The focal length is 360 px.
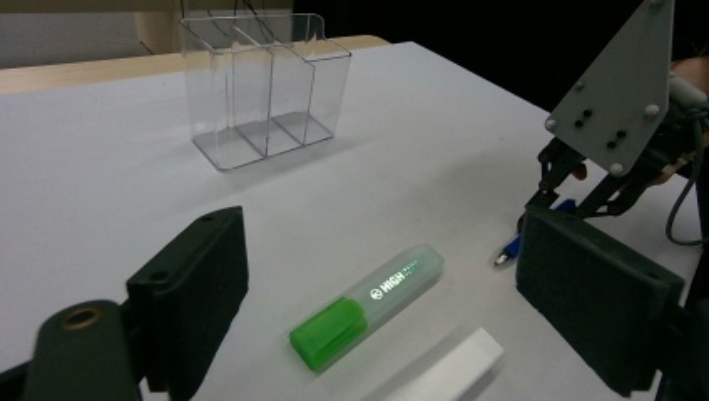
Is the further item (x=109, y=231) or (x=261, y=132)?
(x=261, y=132)

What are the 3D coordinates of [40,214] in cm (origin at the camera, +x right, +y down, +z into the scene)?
(-20.6, 0.9, 23.6)

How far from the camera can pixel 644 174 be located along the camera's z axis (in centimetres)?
24.4

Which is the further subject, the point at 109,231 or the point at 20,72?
the point at 20,72

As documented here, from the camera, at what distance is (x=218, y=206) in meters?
0.273

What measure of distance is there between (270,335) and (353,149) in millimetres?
210

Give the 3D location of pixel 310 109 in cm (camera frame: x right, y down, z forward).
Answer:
(-4.0, -8.1, 32.2)

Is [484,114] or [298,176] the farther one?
[484,114]

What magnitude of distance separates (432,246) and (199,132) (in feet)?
0.701

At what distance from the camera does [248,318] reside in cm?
21.2

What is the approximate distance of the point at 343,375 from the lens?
199 mm

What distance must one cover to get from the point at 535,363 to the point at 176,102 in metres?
0.384

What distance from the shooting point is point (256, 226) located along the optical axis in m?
0.266

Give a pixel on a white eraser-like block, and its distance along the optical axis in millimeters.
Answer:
[448, 368], 191 millimeters

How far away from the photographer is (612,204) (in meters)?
0.262

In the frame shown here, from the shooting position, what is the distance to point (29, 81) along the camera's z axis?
0.378 m

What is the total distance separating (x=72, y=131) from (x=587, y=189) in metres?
0.507

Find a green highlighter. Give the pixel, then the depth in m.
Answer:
(368, 304), 0.220 m

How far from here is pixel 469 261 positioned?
28.2 cm
